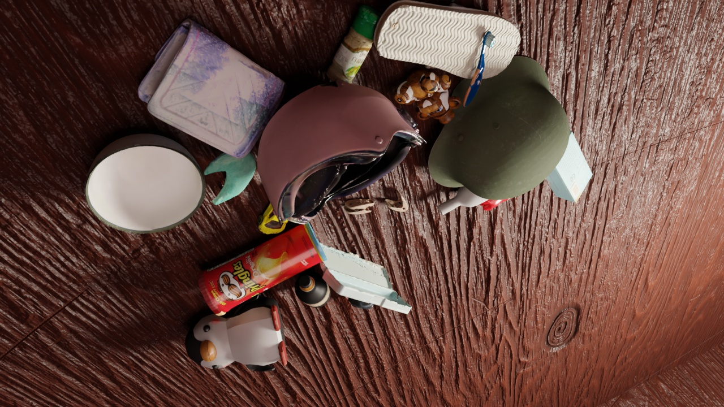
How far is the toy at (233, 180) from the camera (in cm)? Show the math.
Edges: (203, 172), (255, 172)
Actual span ≈ 7.8 cm
Span in the image = 255 − 203 = 52 px
Focal length ≈ 520 px
Depth = focal length × actual span ÷ span in the image = 520 × 7.8 ÷ 52 = 78.0 cm
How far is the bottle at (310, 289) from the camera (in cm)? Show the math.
Edges: (294, 289), (330, 289)
Actual span ≈ 6.7 cm
Span in the image = 330 − 294 = 36 px
Depth = focal length × actual span ÷ span in the image = 520 × 6.7 ÷ 36 = 96.8 cm
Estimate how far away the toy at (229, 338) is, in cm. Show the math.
Edges: (185, 338), (285, 338)
Actual span ≈ 19.4 cm
Span in the image = 285 − 185 = 100 px
Depth = focal length × actual span ÷ span in the image = 520 × 19.4 ÷ 100 = 100.9 cm
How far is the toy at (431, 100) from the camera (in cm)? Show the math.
Edges: (401, 82), (451, 119)
Actual span ≈ 9.8 cm
Span in the image = √((451 − 401)² + (119 − 82)²) = 62 px
Depth = focal length × actual span ÷ span in the image = 520 × 9.8 ÷ 62 = 82.2 cm
